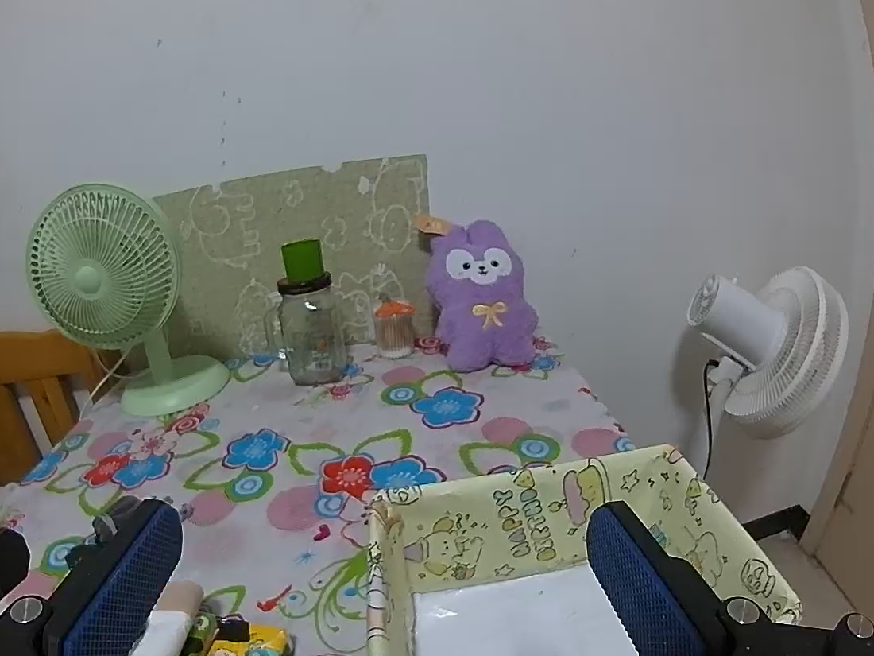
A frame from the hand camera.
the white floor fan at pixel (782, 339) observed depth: 56 cm
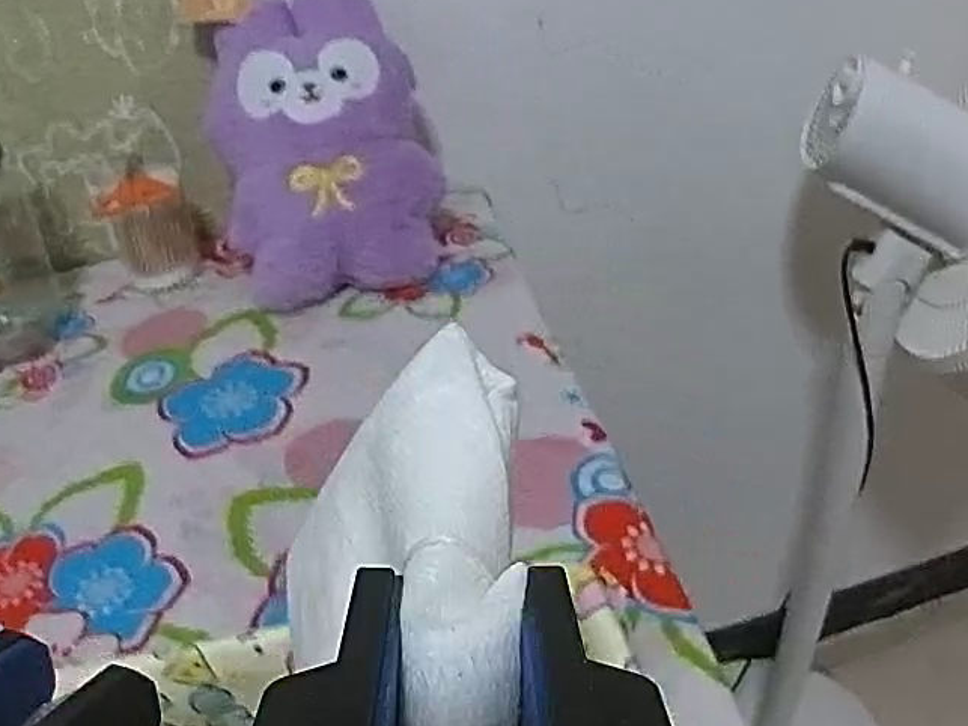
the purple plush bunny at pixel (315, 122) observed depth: 55 cm
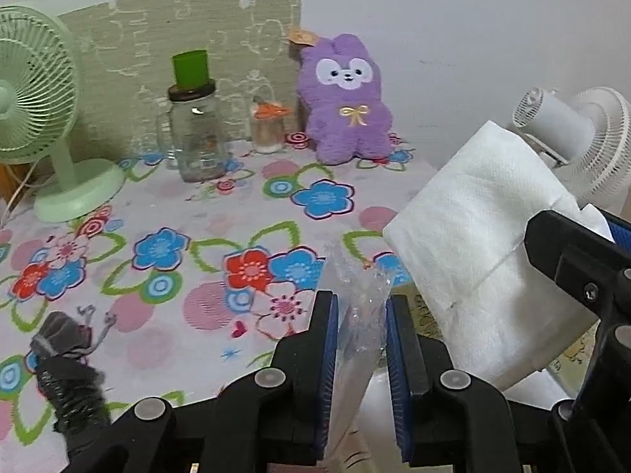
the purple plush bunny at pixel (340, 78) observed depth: 58 cm
